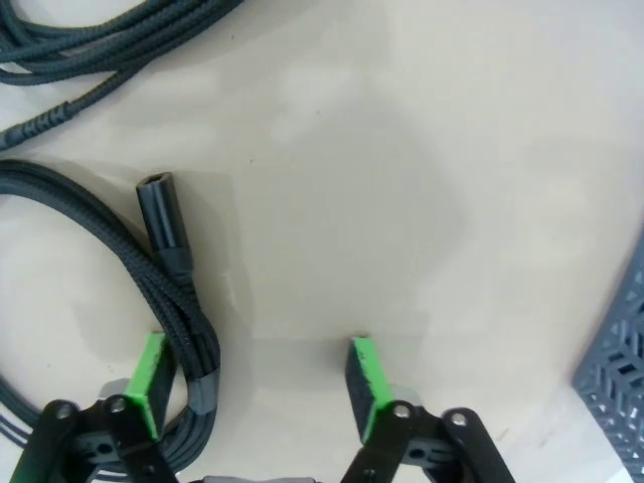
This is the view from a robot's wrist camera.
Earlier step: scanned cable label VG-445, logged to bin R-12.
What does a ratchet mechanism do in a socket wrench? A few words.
Lets it drive in one direction only
dist point (515, 328) to point (324, 101) in m?
0.136 meters
Which is at a greater distance from the camera, the point @ (423, 152) or point (497, 271)?
Point (497, 271)
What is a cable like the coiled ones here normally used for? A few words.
Carrying power or signals
Work out whether point (324, 101) or point (354, 435) is the more distant one.
Point (354, 435)
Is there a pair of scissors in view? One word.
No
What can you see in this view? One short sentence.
Two coiled dark braided cables, a gripper with green-edged fingertips, and part of a dark perforated object on a pale surface.
I want to know how far point (354, 435) is from the point @ (423, 152). Use m.
0.141 meters
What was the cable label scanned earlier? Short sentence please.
The scanned cable label was VG-445.
